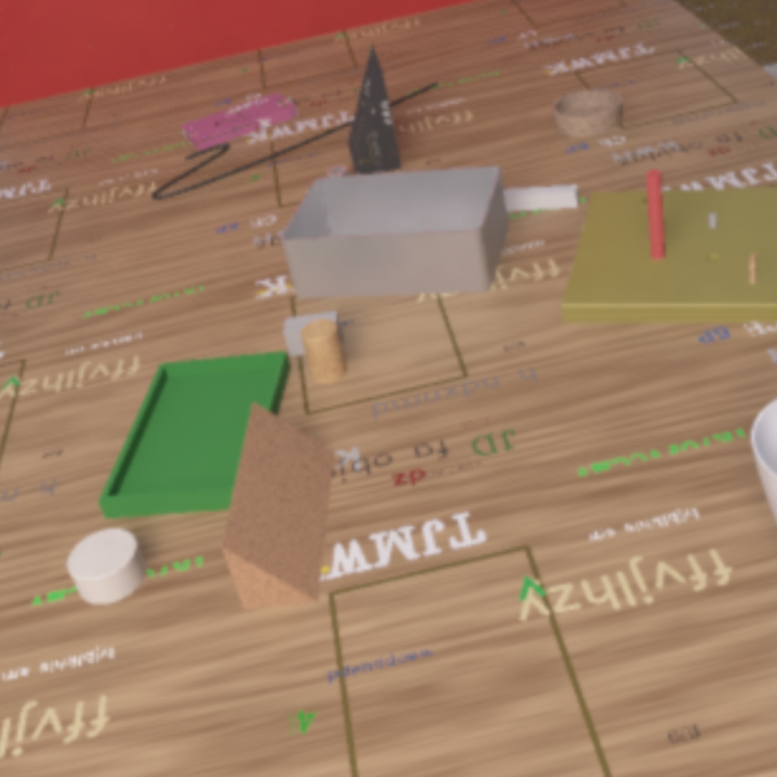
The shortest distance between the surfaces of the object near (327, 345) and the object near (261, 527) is 80 millimeters.
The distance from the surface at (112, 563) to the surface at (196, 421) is 154 millimeters.
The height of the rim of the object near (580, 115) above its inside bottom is 17 millimeters.
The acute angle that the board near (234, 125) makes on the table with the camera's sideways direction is 25°.
